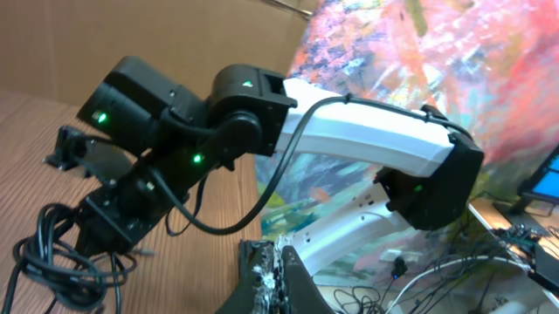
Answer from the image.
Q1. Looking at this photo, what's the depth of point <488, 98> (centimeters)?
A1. 100.1 centimeters.

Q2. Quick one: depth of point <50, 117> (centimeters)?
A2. 73.7 centimeters.

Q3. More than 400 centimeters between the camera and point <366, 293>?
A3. Nope.

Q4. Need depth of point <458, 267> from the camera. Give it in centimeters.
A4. 117.2 centimeters.

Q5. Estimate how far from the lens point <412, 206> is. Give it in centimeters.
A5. 33.5 centimeters.

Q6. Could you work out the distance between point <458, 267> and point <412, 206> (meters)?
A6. 1.098 meters.

